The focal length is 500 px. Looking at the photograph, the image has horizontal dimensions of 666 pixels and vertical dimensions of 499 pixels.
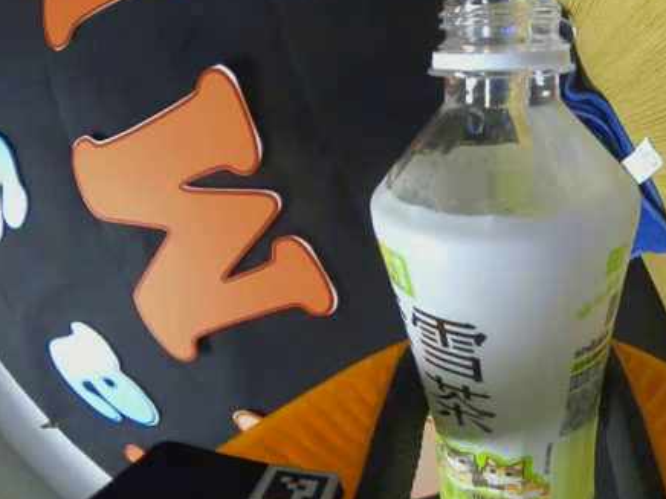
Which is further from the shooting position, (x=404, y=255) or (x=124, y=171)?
(x=124, y=171)

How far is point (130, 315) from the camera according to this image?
0.695 meters

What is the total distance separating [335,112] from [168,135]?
23.6cm

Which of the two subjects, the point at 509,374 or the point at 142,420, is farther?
the point at 142,420

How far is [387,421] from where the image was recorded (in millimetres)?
107

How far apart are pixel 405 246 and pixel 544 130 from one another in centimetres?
3.5

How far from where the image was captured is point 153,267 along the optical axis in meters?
0.656

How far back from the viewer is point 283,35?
581mm

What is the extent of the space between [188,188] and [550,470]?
0.585m

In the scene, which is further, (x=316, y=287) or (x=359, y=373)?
(x=316, y=287)

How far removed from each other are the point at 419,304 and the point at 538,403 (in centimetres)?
3.9

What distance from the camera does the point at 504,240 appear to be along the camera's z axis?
0.075m

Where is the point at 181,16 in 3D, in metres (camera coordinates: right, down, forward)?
(-0.247, -0.350, 0.613)

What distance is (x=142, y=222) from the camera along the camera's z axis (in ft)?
2.128

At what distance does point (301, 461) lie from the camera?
0.095 metres

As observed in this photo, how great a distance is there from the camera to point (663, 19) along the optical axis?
20.8 centimetres

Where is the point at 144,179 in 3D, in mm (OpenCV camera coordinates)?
(-267, -91, 640)
